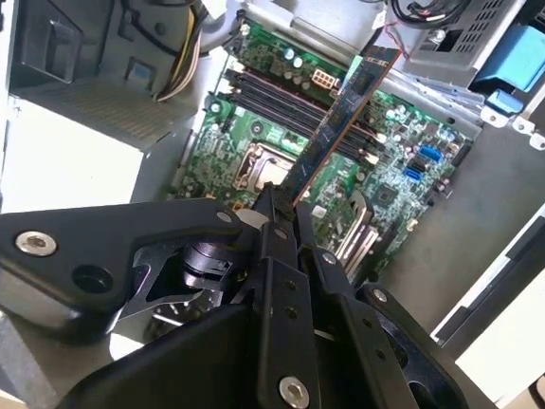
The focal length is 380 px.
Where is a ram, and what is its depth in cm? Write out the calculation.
Pixel: (341, 120)
Endpoints: (288, 193), (385, 47)
Span in the image = √((385 − 288)² + (193 − 47)²) = 175 px
True span ≈ 6.8 cm
Distance = focal length × true span ÷ span in the image = 380 × 6.8 ÷ 175 = 14.8 cm
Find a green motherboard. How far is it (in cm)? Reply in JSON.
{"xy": [254, 123], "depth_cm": 36.0}
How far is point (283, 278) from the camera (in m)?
0.09
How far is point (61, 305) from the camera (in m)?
0.06
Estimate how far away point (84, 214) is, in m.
0.08
